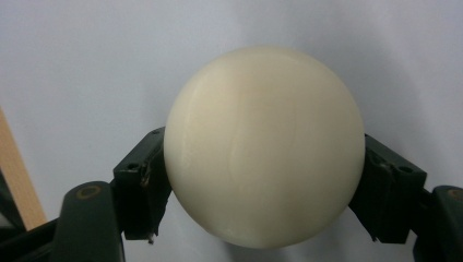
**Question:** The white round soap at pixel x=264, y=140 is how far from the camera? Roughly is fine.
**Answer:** It's roughly 6 cm from the lens.

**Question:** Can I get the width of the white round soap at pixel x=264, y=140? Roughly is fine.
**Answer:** It's about 5 cm across.

